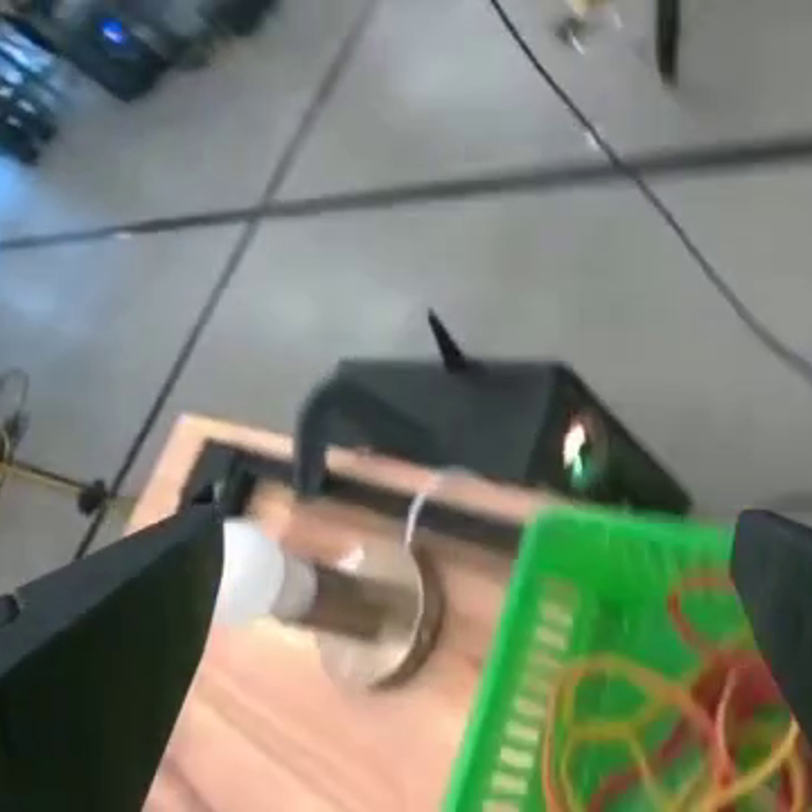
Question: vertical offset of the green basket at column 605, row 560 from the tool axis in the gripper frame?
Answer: 62 mm down

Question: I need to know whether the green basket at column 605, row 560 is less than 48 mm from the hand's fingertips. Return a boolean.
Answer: false

